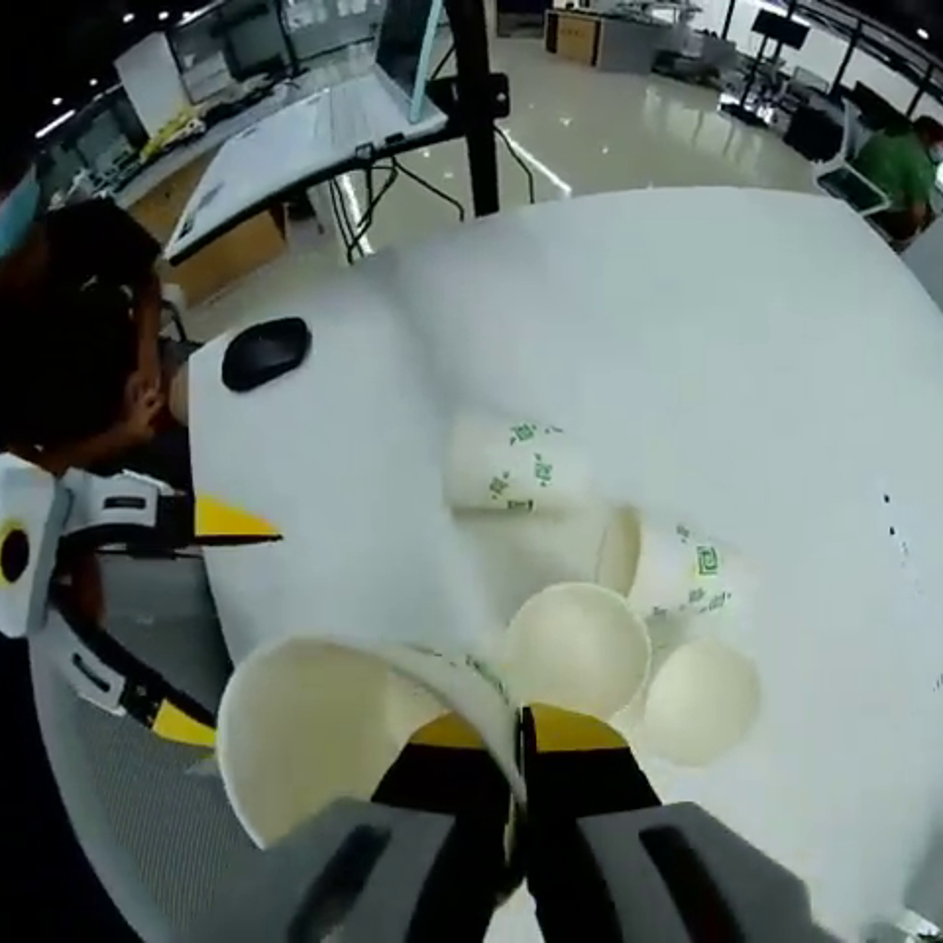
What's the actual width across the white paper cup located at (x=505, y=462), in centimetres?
~5.3 centimetres.

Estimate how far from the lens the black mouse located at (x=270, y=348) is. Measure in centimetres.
~31.0 centimetres.

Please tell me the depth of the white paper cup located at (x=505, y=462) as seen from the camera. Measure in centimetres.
~23.6 centimetres.

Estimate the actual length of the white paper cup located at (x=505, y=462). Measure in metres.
~0.081 metres.

